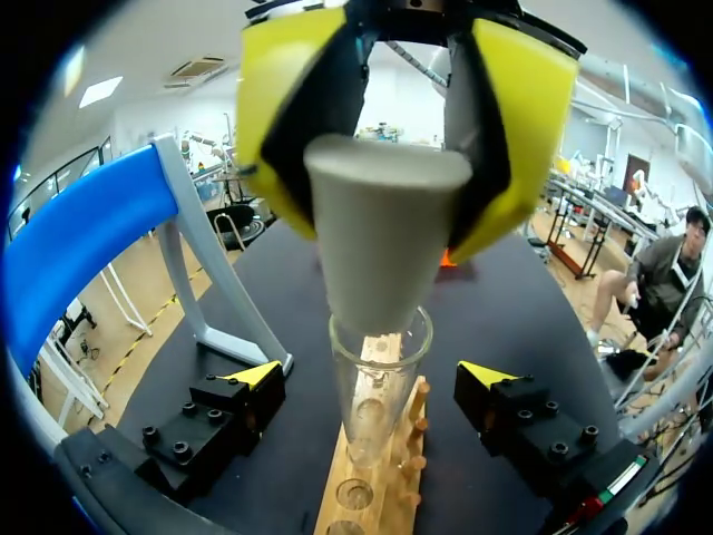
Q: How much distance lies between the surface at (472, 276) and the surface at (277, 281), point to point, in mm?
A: Approximately 350 millimetres
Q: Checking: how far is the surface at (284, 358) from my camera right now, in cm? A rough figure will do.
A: Approximately 25 centimetres
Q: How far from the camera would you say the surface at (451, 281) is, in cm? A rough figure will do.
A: Approximately 39 centimetres
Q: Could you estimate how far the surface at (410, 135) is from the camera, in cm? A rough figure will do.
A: Approximately 423 centimetres
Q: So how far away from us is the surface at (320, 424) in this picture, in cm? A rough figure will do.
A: Approximately 21 centimetres
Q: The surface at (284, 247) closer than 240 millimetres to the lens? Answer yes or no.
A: No
